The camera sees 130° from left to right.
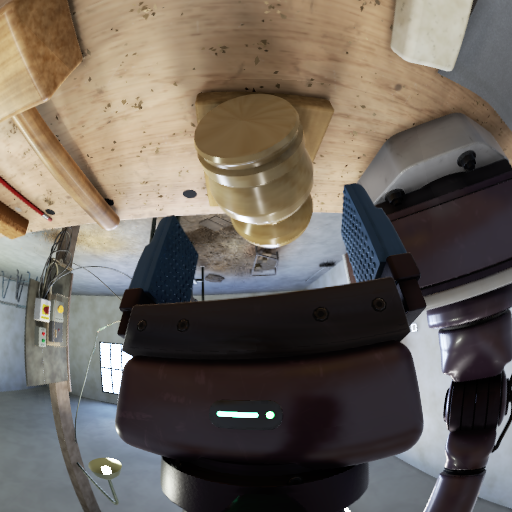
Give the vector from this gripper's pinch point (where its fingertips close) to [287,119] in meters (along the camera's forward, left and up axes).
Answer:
(-0.022, -0.014, 0.056)

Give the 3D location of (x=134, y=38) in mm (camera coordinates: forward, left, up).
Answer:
(84, 82, 146)

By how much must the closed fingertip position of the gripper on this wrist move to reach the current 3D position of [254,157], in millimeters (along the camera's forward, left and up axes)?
(-24, 4, 30)

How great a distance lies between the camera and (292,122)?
0.107 m

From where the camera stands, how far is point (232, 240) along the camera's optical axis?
2.559 metres

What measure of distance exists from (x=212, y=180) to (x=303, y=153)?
0.062m

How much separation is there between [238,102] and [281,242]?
0.387 ft

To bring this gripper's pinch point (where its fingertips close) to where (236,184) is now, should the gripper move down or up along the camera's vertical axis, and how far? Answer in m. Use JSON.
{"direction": "up", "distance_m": 0.021}

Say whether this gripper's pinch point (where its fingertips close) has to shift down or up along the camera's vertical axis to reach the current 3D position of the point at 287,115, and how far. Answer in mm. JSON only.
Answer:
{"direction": "up", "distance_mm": 60}

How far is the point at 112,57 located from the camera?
0.092m

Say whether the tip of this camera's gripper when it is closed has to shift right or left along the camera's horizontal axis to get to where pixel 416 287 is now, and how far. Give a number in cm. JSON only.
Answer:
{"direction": "right", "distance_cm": 5.3}

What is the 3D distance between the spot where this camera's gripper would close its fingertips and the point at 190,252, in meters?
0.049

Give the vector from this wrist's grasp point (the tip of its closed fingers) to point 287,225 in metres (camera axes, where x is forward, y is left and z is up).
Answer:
(0.056, -0.023, 0.006)

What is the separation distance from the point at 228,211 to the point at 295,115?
7.8cm

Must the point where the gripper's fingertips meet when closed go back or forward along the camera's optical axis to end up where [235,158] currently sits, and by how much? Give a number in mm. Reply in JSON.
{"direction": "back", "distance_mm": 23}

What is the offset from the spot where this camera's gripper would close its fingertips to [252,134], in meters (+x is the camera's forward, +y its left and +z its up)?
(-0.021, 0.005, 0.046)

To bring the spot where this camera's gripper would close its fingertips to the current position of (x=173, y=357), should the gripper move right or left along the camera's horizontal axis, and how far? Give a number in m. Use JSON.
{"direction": "left", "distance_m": 0.030}

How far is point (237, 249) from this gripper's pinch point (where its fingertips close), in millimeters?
2697

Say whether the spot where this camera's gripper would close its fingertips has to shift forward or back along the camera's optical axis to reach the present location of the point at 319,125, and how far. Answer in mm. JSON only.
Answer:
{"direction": "forward", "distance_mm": 33}

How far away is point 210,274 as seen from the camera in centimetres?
375.1
